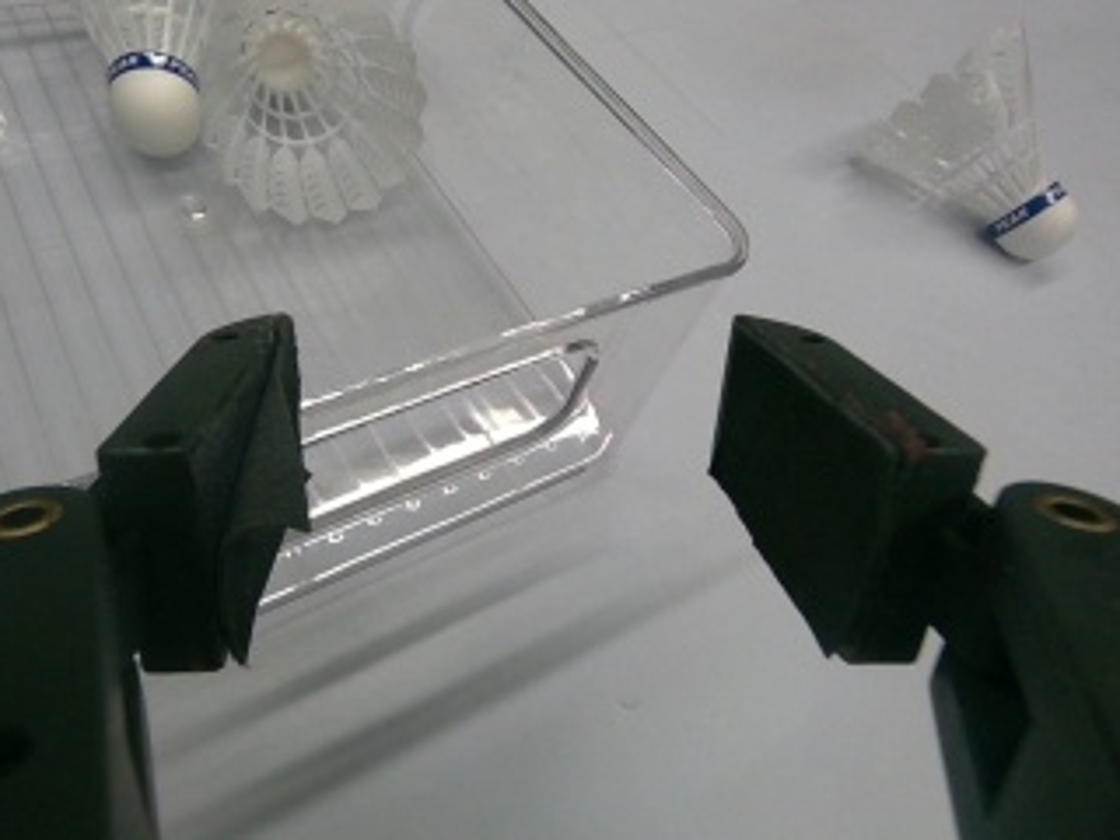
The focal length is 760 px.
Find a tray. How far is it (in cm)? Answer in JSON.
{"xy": [607, 264], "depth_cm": 25.0}
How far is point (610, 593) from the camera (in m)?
0.185
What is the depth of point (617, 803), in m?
0.159
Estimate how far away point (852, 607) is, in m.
0.084
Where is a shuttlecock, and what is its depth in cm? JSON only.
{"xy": [985, 159], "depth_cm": 27.1}
